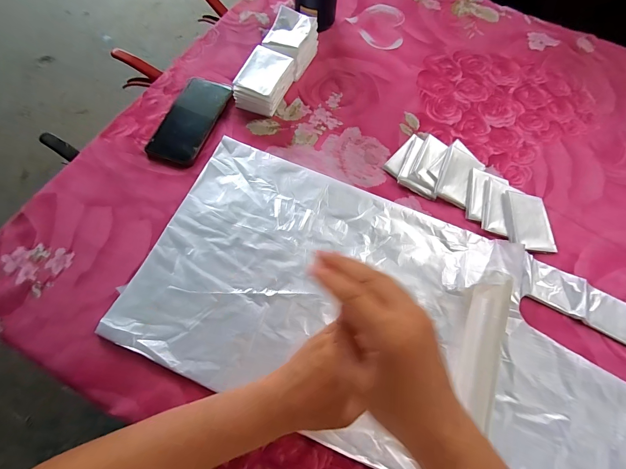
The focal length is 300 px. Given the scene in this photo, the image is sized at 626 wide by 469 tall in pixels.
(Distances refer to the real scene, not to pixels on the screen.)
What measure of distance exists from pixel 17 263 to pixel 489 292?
22.76 inches

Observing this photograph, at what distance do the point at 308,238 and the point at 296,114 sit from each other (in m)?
0.22

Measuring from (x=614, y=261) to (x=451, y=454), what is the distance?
42.3cm

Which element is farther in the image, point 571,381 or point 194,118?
point 194,118

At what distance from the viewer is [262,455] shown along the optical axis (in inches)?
12.42

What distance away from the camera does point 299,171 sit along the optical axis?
443 millimetres

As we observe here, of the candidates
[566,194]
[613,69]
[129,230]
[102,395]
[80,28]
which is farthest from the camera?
[80,28]

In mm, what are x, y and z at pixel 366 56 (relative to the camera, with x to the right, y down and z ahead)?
(97, -322, 544)

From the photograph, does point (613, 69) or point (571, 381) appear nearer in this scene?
point (571, 381)

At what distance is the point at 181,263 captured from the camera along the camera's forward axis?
0.38m

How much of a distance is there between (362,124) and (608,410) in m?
0.48

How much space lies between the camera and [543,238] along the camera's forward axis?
0.42 metres

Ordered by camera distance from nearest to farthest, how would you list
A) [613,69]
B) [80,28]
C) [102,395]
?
[102,395]
[613,69]
[80,28]

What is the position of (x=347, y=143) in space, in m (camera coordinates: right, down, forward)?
(0.053, -0.142, 0.469)

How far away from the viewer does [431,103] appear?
50.9 centimetres

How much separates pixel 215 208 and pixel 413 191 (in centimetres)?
28.4

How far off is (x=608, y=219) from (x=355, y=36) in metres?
0.51

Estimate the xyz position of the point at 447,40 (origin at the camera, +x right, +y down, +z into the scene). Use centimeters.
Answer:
(25.2, -36.3, 56.5)

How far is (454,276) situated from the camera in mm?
380

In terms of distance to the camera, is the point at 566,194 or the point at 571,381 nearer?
the point at 571,381

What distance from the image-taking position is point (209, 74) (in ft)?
1.70

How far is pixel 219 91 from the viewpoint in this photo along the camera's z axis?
48.7 cm

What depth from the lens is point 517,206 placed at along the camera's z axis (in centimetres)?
43.1
